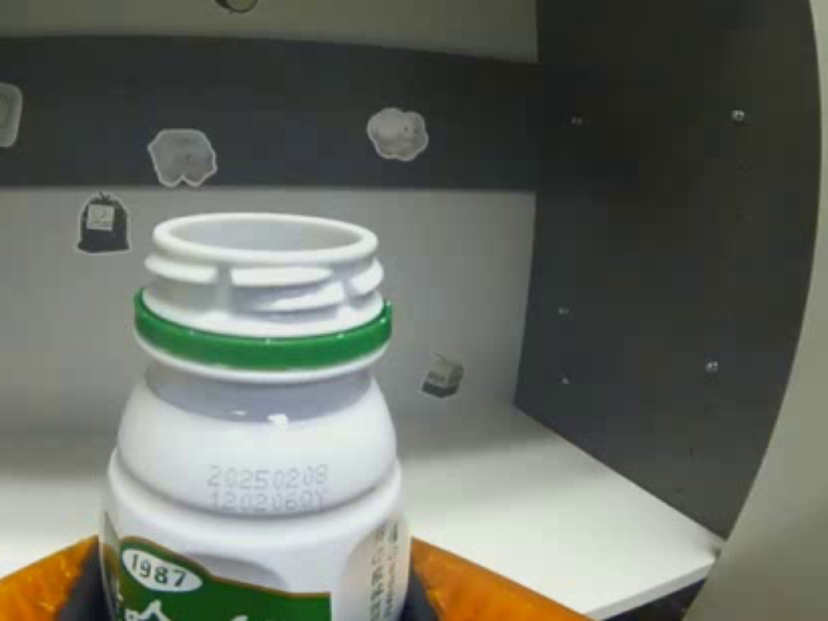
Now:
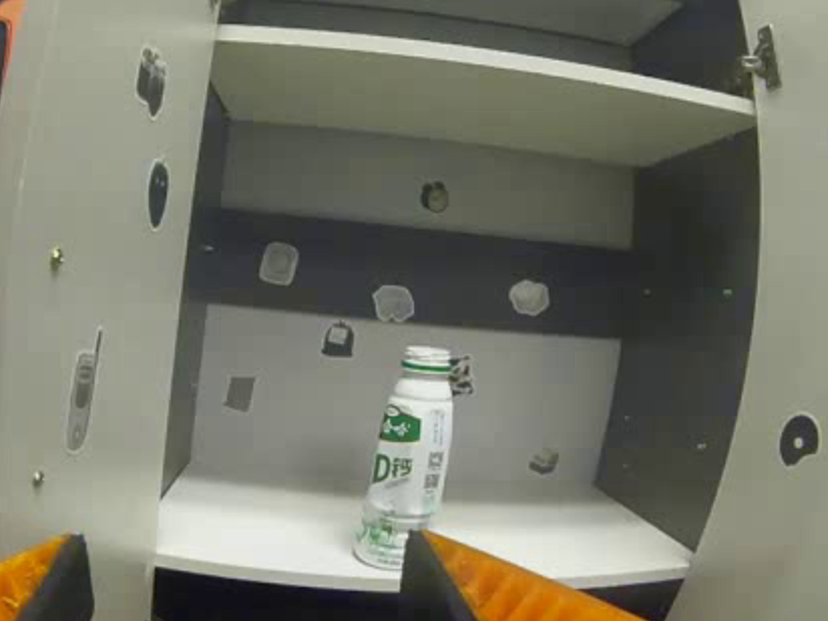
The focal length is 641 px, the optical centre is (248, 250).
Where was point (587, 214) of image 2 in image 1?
[470, 12]
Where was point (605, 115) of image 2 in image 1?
out of view
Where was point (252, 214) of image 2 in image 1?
out of view
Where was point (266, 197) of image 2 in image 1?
out of view
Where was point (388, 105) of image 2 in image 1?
out of view
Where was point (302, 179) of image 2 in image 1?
out of view
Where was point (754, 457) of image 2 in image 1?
out of view
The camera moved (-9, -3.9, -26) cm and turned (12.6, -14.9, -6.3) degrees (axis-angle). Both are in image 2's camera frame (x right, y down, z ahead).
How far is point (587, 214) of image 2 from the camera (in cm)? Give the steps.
Match in image 1: (470, 12)
Lens distortion: too large to triangulate
Depth ≈ 69.3 cm
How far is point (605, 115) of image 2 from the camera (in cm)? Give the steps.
Match in image 1: out of view, so can't triangulate
Depth ≈ 52.5 cm
